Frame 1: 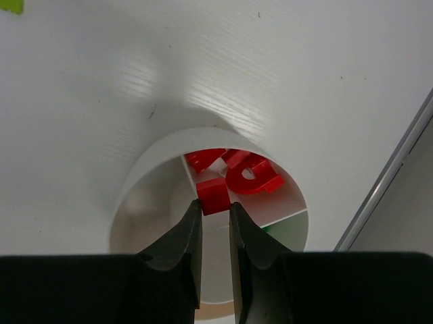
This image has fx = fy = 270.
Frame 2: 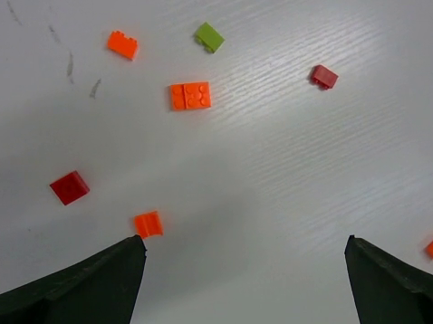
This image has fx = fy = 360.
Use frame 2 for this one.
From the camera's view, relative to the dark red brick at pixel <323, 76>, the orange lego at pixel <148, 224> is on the left.
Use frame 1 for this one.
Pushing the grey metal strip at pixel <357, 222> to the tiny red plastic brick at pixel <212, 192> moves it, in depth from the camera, closer
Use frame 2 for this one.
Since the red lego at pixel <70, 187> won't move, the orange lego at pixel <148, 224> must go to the left in the image to meet it.
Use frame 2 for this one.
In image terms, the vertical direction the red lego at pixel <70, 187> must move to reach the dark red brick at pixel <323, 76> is up.
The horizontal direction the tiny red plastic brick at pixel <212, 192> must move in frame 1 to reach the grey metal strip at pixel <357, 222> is right.
